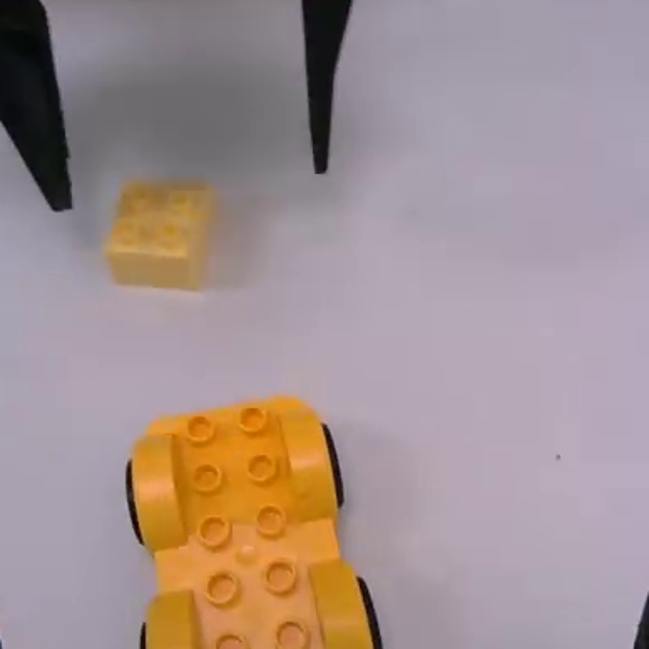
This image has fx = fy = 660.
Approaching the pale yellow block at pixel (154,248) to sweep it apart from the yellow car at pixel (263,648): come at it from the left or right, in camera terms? right
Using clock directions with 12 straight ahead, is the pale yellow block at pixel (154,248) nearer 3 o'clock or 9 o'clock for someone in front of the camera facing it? 3 o'clock
